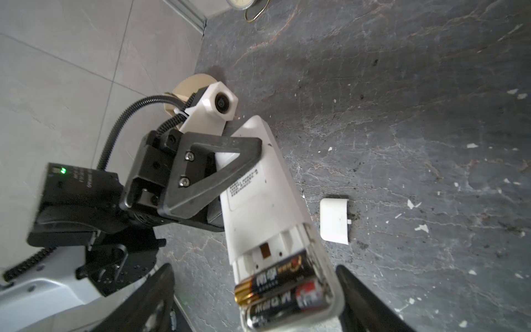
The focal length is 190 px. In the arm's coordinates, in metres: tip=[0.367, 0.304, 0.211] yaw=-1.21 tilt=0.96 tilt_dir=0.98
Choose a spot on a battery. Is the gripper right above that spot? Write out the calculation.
Battery: at (294, 269)
Where the gripper would land: (255, 271)
Gap right in the picture ≈ 0.021 m
Gap up in the picture ≈ 0.003 m
Picture right, in the arm's axes = (cos(yaw), sin(yaw)) = (cos(-1.21), sin(-1.21)) = (0.353, -0.936)
Picture up, in the arm's axes = (-sin(yaw), cos(yaw)) = (0.936, 0.353)
Move = gap right * picture right + gap up * picture up = 0.021 * (0.353, -0.936) + 0.003 * (0.936, 0.353) = (0.010, -0.019) m
New position = tip + move = (0.367, 0.304) + (0.010, -0.019) = (0.377, 0.285) m
Distance to move = sqrt(0.010^2 + (-0.019)^2) = 0.021 m
Lined up (within 0.02 m)? 0.021 >= 0.02, so no
